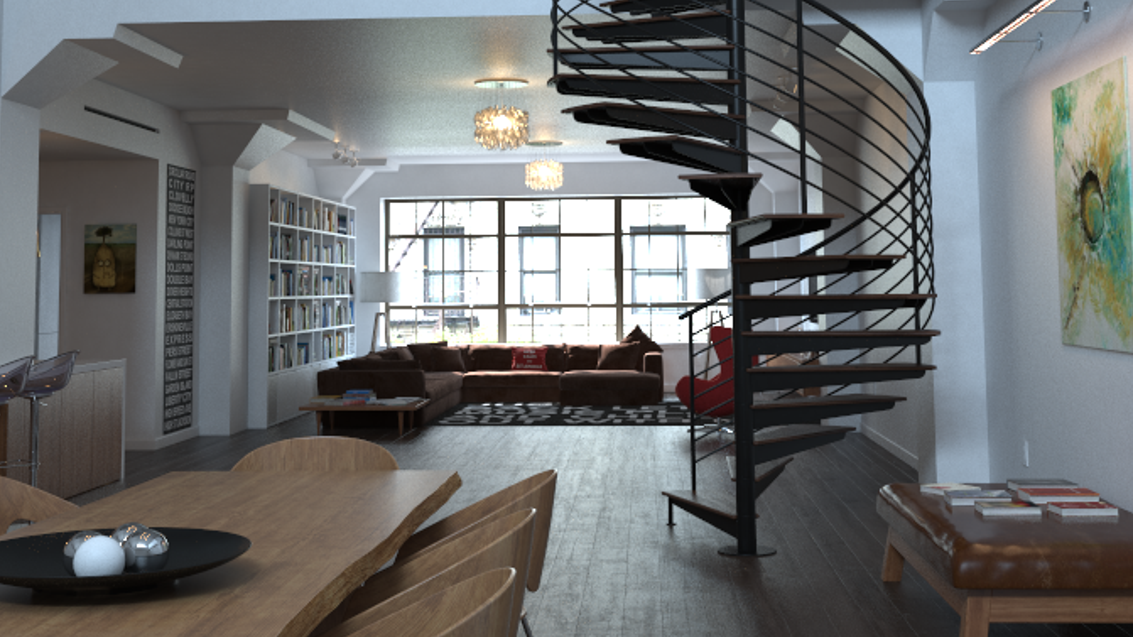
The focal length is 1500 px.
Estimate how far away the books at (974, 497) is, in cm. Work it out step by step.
Endpoints: (945, 498), (1011, 496)
Physical span ~ 26.9 cm
Span in pixels = sqrt((1011 - 945)**2 + (498 - 496)**2) = 66 px
Depth = focal length * physical span / span in pixels = 1500 * 26.9 / 66 = 611.4 cm
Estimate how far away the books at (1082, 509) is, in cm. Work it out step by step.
Endpoints: (1046, 510), (1118, 509)
Physical span ~ 28.1 cm
Span in pixels = sqrt((1118 - 1046)**2 + (510 - 509)**2) = 72 px
Depth = focal length * physical span / span in pixels = 1500 * 28.1 / 72 = 585.4 cm
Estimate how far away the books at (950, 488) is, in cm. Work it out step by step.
Endpoints: (919, 489), (980, 489)
Physical span ~ 26.3 cm
Span in pixels = 980 - 919 = 61 px
Depth = focal length * physical span / span in pixels = 1500 * 26.3 / 61 = 646.7 cm
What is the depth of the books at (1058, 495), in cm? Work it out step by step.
Endpoints: (1015, 496), (1100, 497)
Physical span ~ 34.9 cm
Span in pixels = sqrt((1100 - 1015)**2 + (497 - 496)**2) = 85 px
Depth = focal length * physical span / span in pixels = 1500 * 34.9 / 85 = 615.9 cm
